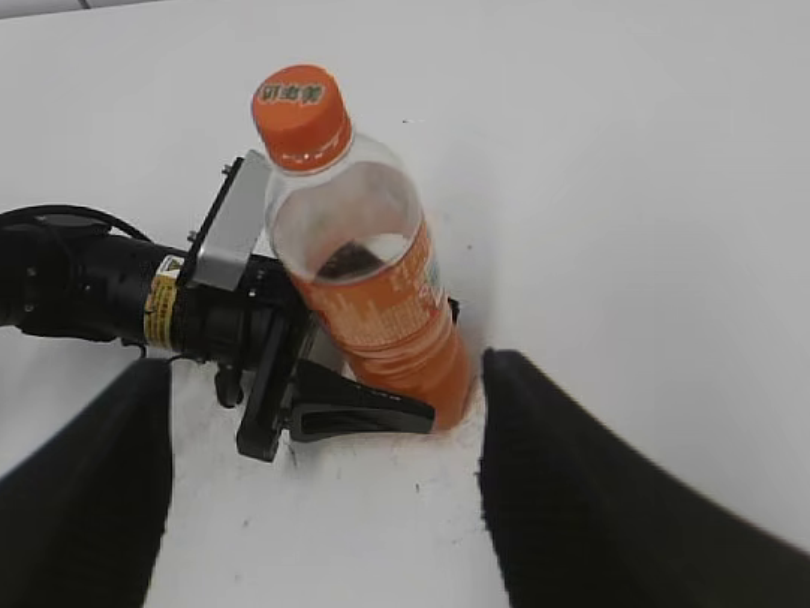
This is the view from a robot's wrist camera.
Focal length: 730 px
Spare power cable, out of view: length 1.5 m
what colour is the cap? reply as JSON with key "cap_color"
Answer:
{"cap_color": "orange"}
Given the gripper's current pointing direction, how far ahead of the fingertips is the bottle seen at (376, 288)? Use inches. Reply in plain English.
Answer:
The bottle seen at (376, 288): 5.5 inches.
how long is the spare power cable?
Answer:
The spare power cable is 1.5 m long.
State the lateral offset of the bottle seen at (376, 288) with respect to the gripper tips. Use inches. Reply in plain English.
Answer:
Something like 0.8 inches right.
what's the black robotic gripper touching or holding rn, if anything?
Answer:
The black gripper on the left has its jaws around a plastic drink bottle.
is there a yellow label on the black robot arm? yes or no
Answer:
Yes, there's a yellow label on the black arm.
